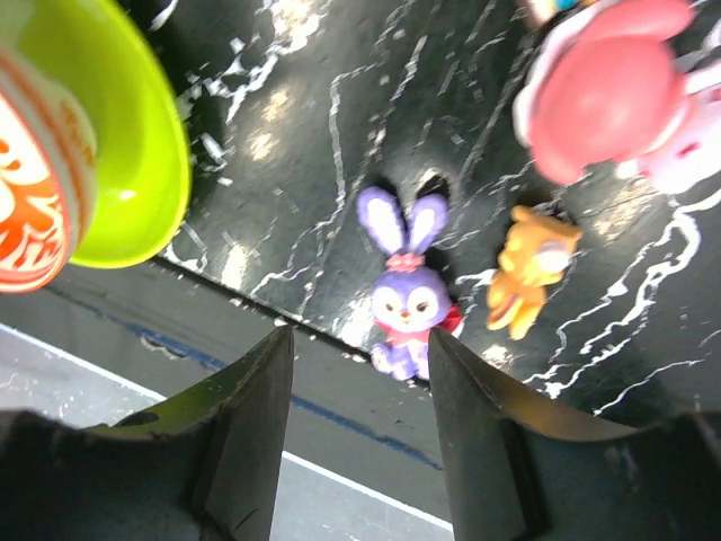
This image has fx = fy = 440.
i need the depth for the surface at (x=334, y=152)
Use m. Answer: It's 0.193m away.
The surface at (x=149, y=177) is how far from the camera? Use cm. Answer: Looks like 21.4cm.
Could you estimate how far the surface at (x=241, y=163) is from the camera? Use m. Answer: 0.206m or so.
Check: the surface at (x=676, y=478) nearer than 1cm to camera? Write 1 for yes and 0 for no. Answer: 0
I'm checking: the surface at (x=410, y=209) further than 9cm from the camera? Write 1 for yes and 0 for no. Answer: 1
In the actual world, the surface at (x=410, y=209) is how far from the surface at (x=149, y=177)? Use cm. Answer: I'd say 12.8cm.
